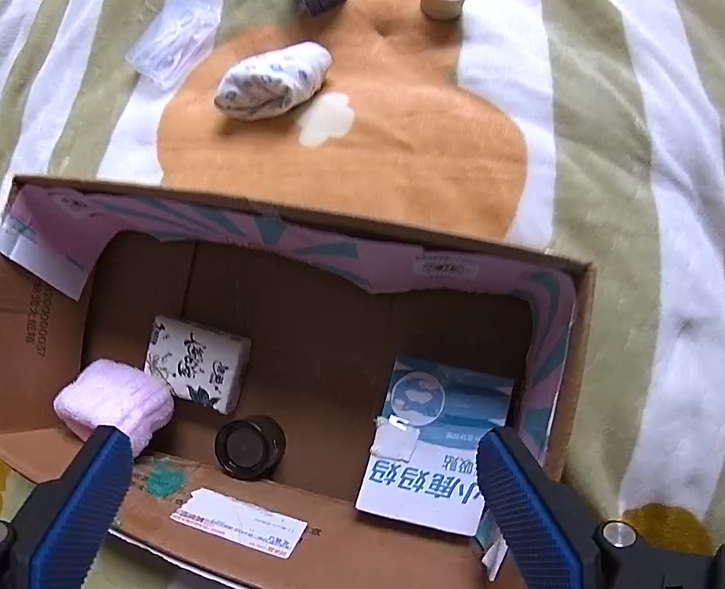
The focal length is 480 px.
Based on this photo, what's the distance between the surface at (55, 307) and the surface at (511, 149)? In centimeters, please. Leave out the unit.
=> 31.0
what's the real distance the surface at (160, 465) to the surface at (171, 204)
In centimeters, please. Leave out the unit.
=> 15.6
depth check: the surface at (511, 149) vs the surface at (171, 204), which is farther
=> surface at (511, 149)
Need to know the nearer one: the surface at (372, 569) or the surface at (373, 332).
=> surface at (372, 569)
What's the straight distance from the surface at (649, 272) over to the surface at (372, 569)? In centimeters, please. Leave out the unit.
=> 22.8
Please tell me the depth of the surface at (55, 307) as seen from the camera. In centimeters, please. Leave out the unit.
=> 26.7
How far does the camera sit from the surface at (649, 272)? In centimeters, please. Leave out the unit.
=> 25.9
